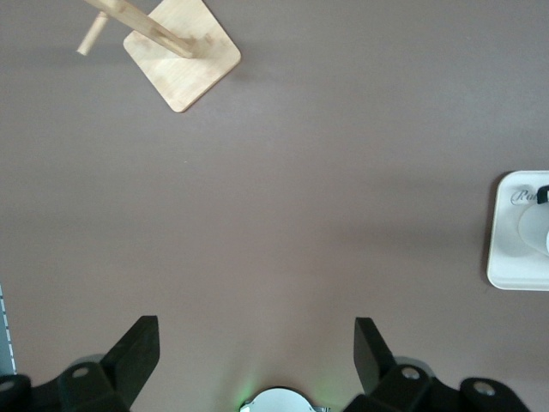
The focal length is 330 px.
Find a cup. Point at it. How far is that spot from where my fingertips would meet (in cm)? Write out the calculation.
Where the fingertips would meet: pixel (256, 335), depth ≈ 16.4 cm
Cup: pixel (534, 219), depth ≈ 57.0 cm
Ahead = object depth - fingertip depth = 57.0 - 16.4 = 40.6 cm
Right of the fingertips ≈ 45.6 cm
Down from the fingertips ≈ -4.6 cm
Total distance = sqrt(ahead^2 + right^2 + down^2) = sqrt(40.6^2 + 45.6^2 + (-4.6)^2) = 61.2 cm
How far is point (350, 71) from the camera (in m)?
0.569
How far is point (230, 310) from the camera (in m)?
0.693
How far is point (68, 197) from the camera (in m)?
0.680
